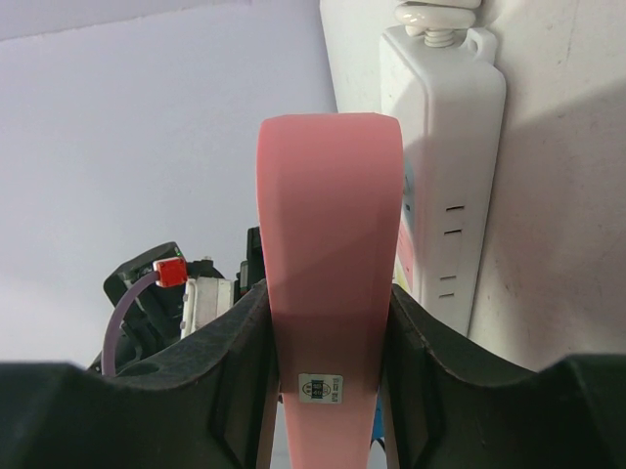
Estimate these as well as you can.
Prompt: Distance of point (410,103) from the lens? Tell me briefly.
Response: Depth: 16.3 cm.

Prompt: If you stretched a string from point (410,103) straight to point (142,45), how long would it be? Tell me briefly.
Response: Estimated: 74.8 cm.

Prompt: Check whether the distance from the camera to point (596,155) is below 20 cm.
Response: yes

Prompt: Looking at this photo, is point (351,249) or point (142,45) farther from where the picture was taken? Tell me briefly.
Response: That's point (142,45).

